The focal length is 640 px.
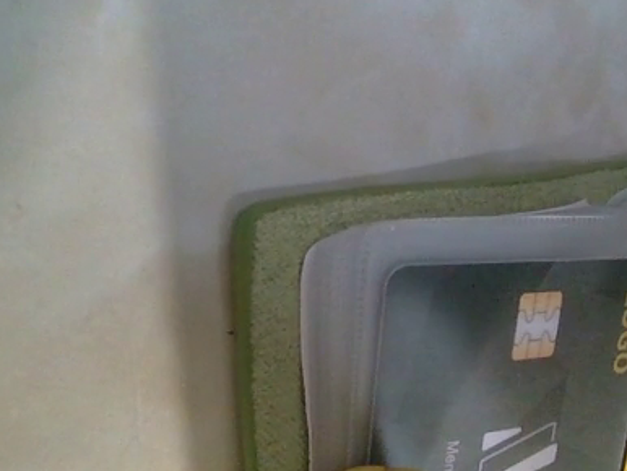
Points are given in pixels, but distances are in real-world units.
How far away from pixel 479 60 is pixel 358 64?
2.4 centimetres

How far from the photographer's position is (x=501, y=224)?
96 mm

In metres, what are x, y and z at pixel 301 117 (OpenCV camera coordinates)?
(-0.001, -0.014, 0.078)

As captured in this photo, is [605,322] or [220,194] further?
[605,322]

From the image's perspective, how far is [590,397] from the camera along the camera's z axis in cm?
10.4

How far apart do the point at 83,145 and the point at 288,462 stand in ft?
0.15

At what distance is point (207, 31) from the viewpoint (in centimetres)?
6.9

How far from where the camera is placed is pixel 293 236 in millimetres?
79

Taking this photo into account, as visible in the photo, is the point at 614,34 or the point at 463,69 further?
the point at 614,34

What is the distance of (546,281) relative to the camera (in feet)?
0.32

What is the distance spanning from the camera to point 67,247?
0.212ft

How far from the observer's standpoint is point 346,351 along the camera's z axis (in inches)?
3.33

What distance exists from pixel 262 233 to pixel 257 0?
2.6 cm

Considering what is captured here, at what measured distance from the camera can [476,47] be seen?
9.5 cm

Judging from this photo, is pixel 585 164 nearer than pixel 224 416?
No

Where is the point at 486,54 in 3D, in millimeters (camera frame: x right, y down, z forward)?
(26, -27, 96)

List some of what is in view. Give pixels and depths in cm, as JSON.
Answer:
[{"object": "gold chip", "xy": [536, 327], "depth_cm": 9.7}]

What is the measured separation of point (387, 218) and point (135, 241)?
3.4cm
